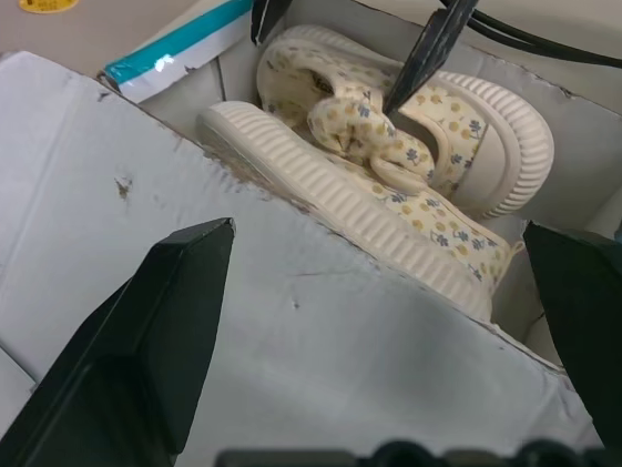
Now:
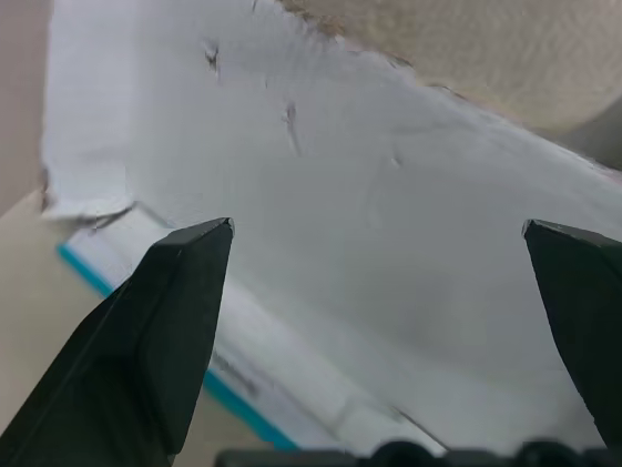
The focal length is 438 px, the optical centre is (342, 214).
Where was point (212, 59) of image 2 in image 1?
moved
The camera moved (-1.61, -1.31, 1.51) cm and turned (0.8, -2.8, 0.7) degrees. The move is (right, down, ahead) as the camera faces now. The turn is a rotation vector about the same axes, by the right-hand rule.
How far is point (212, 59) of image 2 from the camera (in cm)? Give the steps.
In image 1: it moved, so can't triangulate
Depth by eye ≈ 16.0 cm
